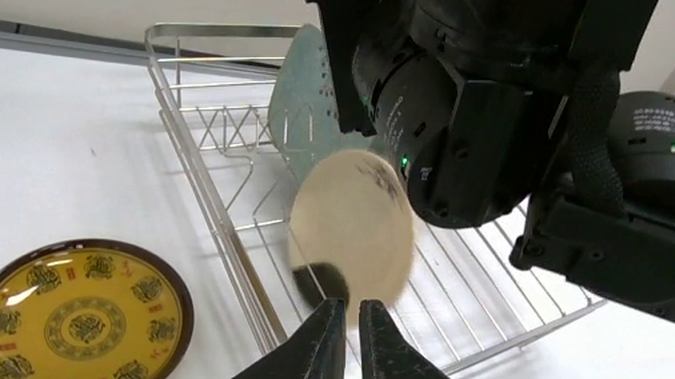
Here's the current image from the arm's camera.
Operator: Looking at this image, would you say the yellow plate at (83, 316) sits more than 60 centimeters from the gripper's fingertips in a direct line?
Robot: No
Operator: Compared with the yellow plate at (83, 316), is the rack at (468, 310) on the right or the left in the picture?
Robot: Right
